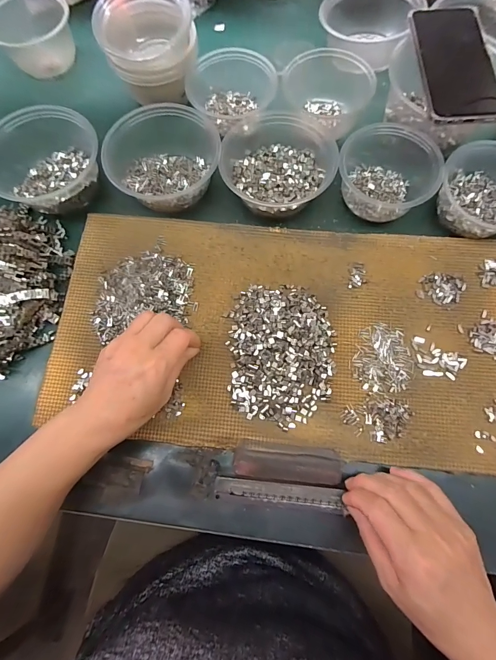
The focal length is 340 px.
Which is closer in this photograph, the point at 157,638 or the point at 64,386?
the point at 157,638

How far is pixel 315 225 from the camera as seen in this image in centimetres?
43.2

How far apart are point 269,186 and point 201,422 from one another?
0.287 m

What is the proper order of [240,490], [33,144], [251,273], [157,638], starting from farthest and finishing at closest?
1. [33,144]
2. [251,273]
3. [240,490]
4. [157,638]

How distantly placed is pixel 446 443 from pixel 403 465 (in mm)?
50

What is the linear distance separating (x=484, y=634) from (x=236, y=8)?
809 mm

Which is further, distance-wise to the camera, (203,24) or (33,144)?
(203,24)

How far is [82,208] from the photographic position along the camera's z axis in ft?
1.406

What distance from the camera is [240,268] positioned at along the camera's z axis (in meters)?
0.406

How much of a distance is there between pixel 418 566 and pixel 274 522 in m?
0.131

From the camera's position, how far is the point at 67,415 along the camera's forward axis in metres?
0.292

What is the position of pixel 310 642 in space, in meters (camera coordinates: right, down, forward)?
(0.046, 0.233, 0.251)

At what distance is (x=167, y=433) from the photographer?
0.350 metres

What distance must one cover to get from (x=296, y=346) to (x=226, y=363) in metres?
0.078

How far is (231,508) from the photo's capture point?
1.094 feet

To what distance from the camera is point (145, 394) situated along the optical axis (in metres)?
0.292

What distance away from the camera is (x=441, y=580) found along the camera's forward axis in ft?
0.772

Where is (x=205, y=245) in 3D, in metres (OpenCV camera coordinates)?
(-0.053, -0.104, 0.414)

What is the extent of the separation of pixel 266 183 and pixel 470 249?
0.849ft

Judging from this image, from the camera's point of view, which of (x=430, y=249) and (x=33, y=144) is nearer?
(x=430, y=249)

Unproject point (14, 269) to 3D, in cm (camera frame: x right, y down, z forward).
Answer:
(-25.9, -6.8, 37.4)

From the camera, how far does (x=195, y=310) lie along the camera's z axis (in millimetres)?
389

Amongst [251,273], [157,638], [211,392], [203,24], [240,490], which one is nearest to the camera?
[157,638]
